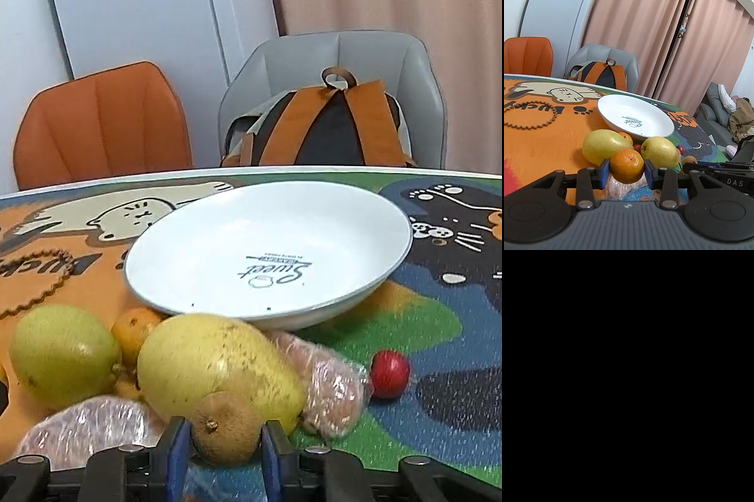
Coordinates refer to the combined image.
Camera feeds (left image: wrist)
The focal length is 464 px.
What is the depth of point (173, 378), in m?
0.20
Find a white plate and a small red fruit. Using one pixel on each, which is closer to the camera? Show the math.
White plate: pixel (339, 218), depth ≈ 36.7 cm
Small red fruit: pixel (390, 374), depth ≈ 22.3 cm
Compare the depths: 22.3 < 36.7
Closer to the camera: small red fruit
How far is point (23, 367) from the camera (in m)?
0.24
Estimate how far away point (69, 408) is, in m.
0.24
